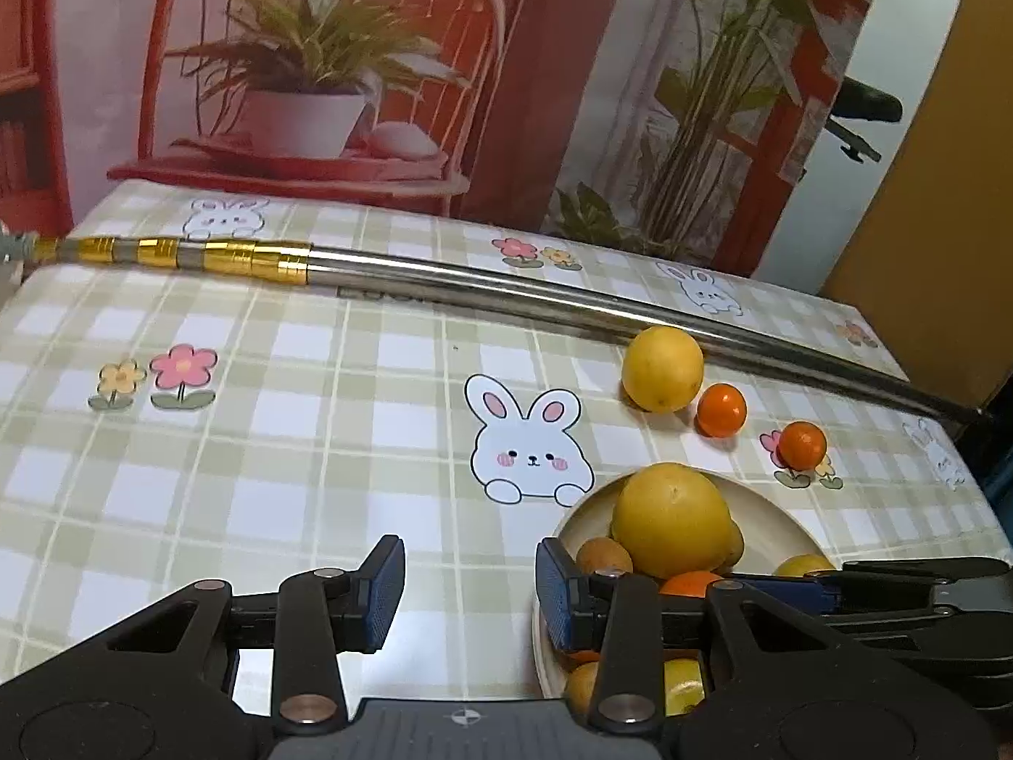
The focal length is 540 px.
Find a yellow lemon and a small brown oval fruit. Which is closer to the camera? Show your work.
Yellow lemon: at (665, 360), depth ≈ 31.9 cm
Small brown oval fruit: at (600, 552), depth ≈ 23.2 cm
Comparison: 23.2 < 31.9
Closer: small brown oval fruit
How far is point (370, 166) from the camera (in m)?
0.603
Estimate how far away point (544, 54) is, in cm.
52.1
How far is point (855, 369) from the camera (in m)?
0.424
